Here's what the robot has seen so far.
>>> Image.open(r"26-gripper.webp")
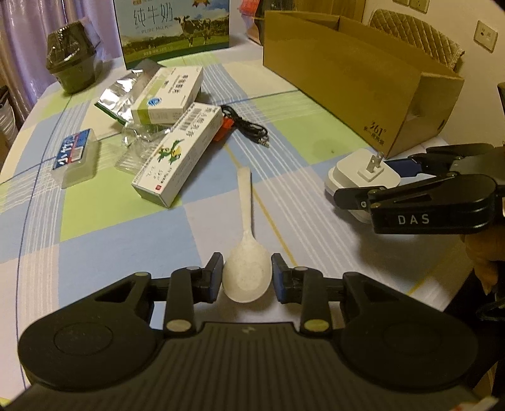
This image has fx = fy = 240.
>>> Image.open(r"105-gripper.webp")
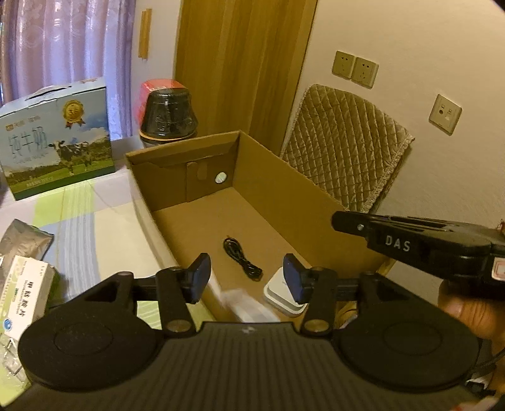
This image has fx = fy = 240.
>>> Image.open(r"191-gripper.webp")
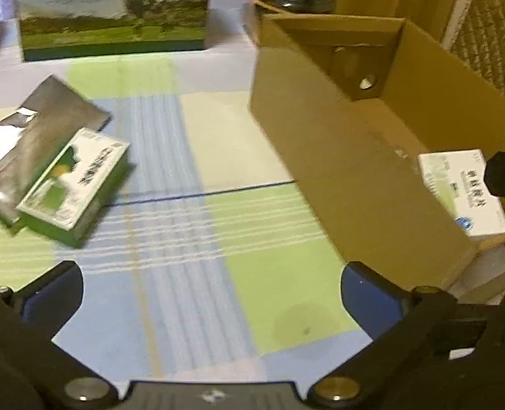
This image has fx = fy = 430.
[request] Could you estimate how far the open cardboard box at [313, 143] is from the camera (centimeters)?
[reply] Approximately 39.3 centimetres.
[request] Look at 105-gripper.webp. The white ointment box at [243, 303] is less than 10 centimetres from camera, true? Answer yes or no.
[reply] no
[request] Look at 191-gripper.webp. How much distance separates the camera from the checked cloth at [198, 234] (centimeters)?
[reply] It's about 38.2 centimetres away.
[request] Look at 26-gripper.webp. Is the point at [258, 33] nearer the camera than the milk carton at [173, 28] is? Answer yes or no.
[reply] no
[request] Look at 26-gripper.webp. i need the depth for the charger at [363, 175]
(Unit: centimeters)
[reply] The charger at [363, 175] sits about 19.1 centimetres away.
